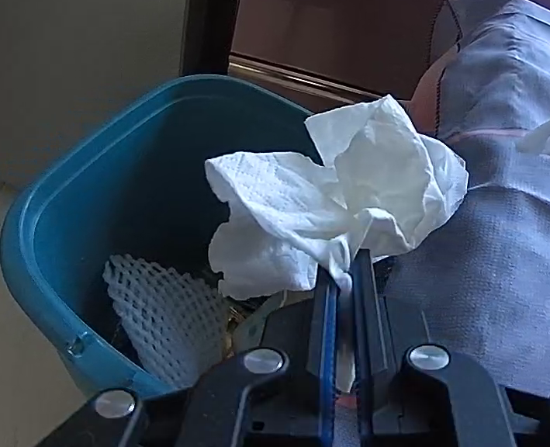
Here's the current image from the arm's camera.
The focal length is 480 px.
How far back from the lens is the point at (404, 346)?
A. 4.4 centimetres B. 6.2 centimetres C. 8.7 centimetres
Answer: C. 8.7 centimetres
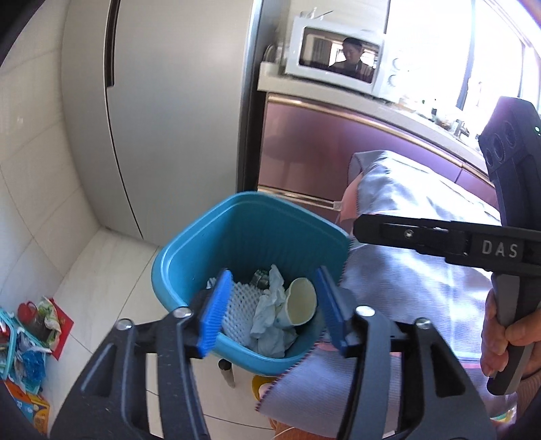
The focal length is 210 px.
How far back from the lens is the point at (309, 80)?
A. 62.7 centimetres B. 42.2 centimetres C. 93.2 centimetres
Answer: A. 62.7 centimetres
